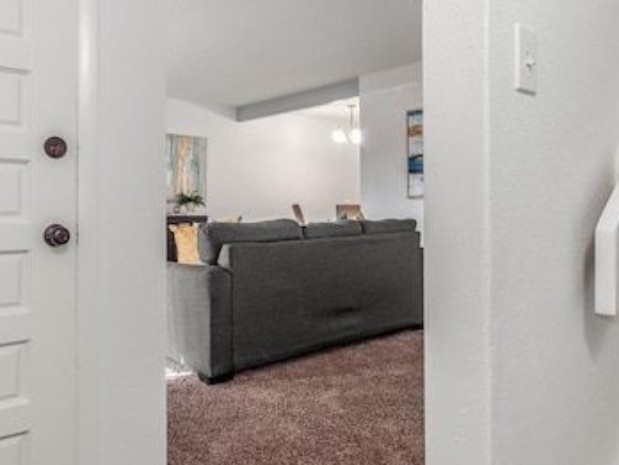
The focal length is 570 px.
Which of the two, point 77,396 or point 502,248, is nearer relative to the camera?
point 502,248

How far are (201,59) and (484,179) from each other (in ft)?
17.2

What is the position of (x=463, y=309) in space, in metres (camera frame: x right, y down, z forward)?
(0.24, 0.12, 0.92)

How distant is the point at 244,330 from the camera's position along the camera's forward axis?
128 inches

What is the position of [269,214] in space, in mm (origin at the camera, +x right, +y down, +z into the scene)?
(-630, -289, 8713)

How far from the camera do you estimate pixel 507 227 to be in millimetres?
916

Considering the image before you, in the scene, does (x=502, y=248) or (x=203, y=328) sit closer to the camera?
(x=502, y=248)

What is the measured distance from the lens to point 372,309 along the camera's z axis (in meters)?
4.02

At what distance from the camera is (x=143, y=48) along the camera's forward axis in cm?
176

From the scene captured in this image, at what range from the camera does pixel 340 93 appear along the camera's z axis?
6.79 m

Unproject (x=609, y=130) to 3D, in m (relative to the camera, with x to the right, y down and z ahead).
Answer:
(0.62, -0.21, 1.20)

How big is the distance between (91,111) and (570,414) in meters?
1.44

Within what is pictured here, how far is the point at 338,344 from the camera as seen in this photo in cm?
384

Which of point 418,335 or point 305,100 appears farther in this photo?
point 305,100

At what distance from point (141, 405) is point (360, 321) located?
7.50ft

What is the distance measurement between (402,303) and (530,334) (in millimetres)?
3340

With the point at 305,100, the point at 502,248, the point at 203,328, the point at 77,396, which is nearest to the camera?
the point at 502,248

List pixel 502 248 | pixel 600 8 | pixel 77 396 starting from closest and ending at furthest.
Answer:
pixel 502 248, pixel 600 8, pixel 77 396

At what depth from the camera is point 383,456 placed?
222 cm

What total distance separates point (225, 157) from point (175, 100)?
1.11 m

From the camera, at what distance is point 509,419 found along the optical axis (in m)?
0.94

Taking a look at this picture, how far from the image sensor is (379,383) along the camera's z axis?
3091mm

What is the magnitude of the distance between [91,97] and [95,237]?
16.6 inches
